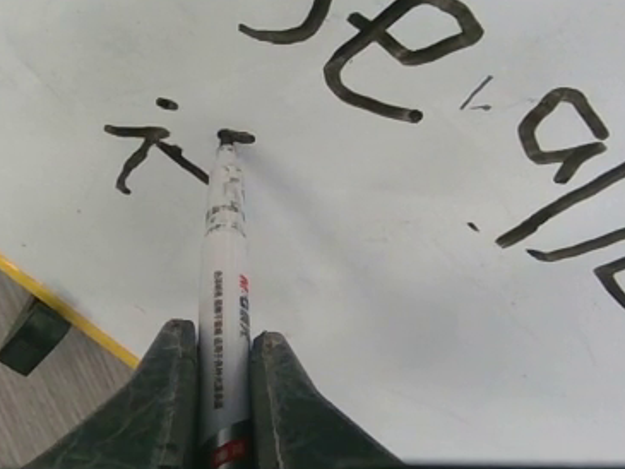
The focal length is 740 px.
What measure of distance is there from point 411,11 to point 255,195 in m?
0.06

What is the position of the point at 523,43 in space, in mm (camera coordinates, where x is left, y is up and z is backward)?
(-39, 36, -144)

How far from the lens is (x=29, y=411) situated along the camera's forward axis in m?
0.27

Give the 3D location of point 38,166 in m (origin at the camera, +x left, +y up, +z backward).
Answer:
(0.077, 0.019, -0.202)

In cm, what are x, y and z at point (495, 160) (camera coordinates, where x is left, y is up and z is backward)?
(-3.8, 1.6, -16.2)

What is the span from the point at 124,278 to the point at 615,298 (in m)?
0.14

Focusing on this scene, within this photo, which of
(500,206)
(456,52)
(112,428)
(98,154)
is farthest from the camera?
(98,154)

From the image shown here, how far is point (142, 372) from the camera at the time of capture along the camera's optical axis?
0.379 ft

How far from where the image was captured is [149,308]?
231 millimetres

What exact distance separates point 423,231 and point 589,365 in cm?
5.7

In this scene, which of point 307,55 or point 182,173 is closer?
point 307,55

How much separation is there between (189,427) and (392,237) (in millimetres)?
95

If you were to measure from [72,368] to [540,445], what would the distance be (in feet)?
0.54

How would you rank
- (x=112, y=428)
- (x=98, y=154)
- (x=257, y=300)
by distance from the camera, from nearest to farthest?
(x=112, y=428) → (x=98, y=154) → (x=257, y=300)

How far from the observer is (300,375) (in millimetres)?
116

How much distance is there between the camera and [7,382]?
0.26 m

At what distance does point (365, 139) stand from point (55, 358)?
16.1cm

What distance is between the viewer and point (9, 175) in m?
0.21

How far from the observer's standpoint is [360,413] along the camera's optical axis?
0.24 m

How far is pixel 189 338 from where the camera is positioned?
136 millimetres

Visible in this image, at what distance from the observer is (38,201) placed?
0.21 meters

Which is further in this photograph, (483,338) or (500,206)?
(483,338)

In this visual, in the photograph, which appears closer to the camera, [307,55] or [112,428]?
[112,428]
